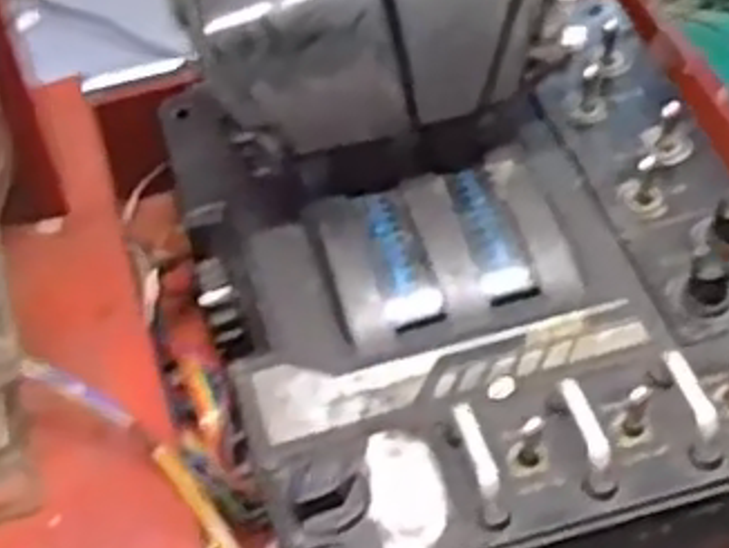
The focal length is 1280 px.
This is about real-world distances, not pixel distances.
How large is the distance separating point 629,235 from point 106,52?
0.931ft

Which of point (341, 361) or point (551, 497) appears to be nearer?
point (551, 497)

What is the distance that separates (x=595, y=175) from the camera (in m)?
0.446

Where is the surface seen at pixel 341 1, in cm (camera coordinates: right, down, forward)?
(-0.8, -8.6, 41.0)

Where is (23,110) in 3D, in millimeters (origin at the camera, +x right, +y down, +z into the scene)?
(-107, -51, 403)

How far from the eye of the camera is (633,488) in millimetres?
368

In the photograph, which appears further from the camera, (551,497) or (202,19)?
(202,19)

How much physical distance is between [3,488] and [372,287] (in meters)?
0.132

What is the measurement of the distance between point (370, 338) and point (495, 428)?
0.168ft

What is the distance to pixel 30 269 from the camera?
41.8 cm

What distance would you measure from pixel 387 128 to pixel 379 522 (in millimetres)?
130

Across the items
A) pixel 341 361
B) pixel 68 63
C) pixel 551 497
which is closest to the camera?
pixel 551 497

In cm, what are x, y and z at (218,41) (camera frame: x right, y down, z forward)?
(-4.7, -7.4, 41.3)

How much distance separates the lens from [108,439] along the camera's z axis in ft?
1.235

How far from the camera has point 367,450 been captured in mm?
379

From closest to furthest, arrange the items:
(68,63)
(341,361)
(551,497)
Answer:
1. (551,497)
2. (341,361)
3. (68,63)

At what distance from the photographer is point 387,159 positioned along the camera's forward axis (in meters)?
0.456

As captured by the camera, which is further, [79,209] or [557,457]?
[79,209]

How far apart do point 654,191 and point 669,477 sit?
0.112 metres

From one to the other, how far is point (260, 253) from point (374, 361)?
6.1cm

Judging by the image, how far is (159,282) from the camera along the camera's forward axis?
453mm

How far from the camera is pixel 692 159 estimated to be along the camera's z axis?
1.470ft

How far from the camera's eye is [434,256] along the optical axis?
16.67 inches
